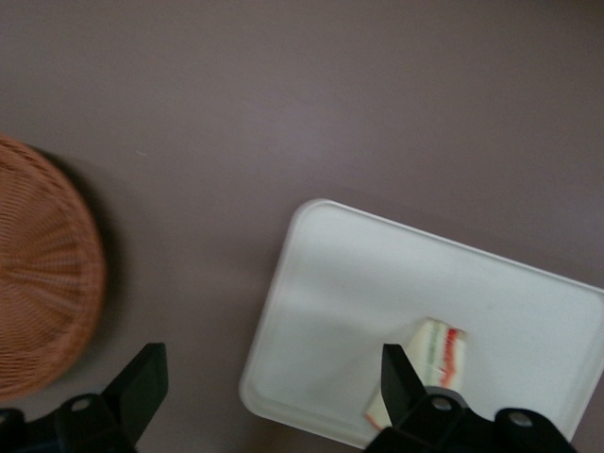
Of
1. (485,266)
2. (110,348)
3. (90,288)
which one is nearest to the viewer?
(90,288)

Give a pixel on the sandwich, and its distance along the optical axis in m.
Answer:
(436,358), 0.400 m

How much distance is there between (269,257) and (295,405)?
0.180 m

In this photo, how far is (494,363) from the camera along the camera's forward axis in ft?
1.368

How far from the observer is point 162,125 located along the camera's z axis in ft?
1.318

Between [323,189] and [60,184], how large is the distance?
0.265 meters

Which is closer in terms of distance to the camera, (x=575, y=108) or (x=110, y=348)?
(x=575, y=108)

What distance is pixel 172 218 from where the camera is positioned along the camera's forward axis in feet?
1.357

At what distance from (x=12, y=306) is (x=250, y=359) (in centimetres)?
28.0

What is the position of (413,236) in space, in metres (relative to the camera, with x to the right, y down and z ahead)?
(0.120, 0.005, 0.403)

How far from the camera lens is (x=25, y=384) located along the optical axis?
385mm

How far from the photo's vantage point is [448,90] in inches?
15.19

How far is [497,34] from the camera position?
37.7 cm

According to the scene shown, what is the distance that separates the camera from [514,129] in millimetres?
388

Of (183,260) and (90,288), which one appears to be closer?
(90,288)

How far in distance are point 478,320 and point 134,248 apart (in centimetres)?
40.0

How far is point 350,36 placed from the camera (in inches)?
15.10

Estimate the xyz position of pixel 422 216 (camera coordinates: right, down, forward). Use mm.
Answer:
(130, -16, 403)
